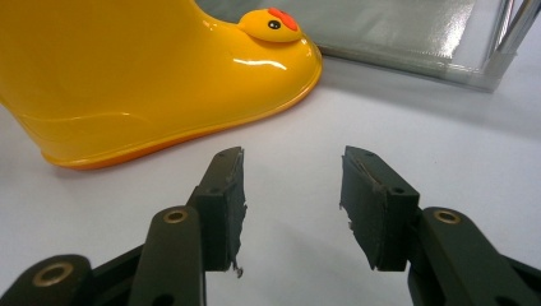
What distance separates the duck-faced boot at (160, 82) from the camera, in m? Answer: 0.169 m from the camera.
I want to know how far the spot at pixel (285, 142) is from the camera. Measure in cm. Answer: Its depth is about 18.6 cm.
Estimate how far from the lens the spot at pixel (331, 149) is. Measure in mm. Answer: That's 177 mm.
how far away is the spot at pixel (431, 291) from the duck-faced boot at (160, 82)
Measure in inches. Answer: Estimated: 6.6 in.
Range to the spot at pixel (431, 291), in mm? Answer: Its depth is about 63 mm.
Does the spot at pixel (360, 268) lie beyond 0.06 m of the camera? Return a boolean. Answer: true
